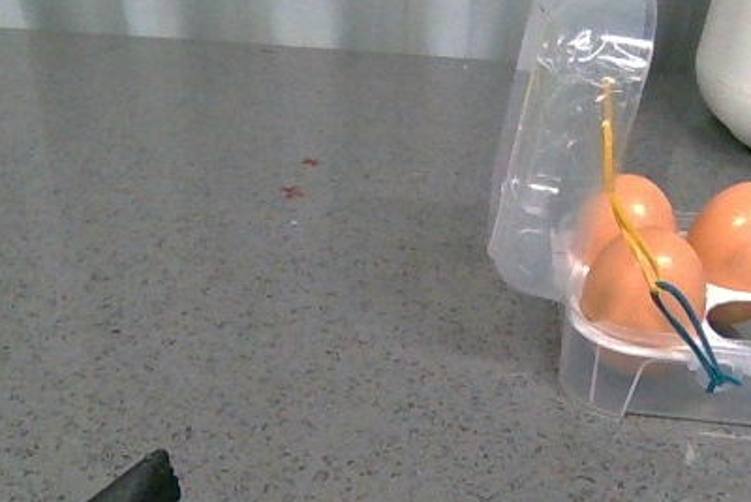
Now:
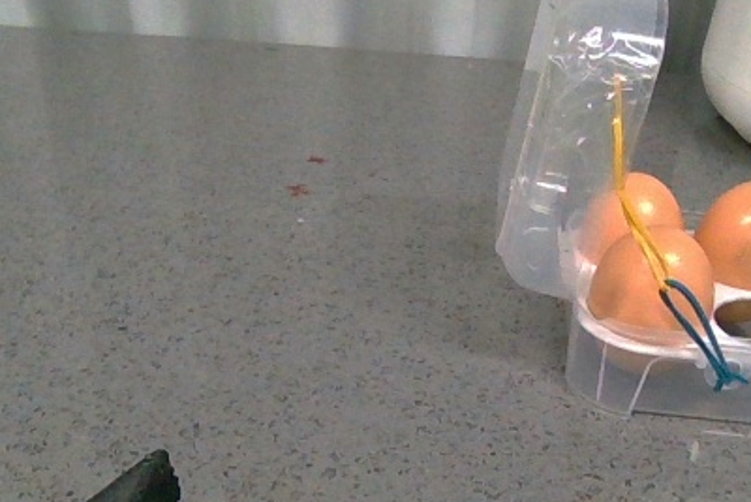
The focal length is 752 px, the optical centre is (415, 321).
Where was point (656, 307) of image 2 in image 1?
[648, 309]
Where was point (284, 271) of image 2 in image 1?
[277, 274]
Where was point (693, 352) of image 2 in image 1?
[685, 354]
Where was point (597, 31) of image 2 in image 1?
[586, 33]
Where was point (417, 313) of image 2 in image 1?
[411, 315]
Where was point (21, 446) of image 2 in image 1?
[13, 450]
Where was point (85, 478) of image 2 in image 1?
[77, 482]
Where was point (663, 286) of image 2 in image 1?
[655, 288]
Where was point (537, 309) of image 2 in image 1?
[531, 311]
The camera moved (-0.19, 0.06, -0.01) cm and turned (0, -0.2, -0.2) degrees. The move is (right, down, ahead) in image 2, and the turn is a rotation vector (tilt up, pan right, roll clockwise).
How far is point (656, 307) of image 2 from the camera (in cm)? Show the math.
Match in image 1: (648, 309)
Lens distortion: small
Without the rotation = (648, 309) rotated by (0, 0.2, 0.2) degrees = (651, 310)
Shift in x = 651 − 656 = -5 px, too small to triangulate
Estimated depth ≈ 25.3 cm
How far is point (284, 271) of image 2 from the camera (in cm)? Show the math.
Match in image 1: (277, 274)
Lens distortion: small
Without the rotation = (277, 274) rotated by (0, 0.2, 0.2) degrees = (280, 274)
Shift in x = 280 − 284 = -4 px, too small to triangulate
Estimated depth ≈ 34.5 cm
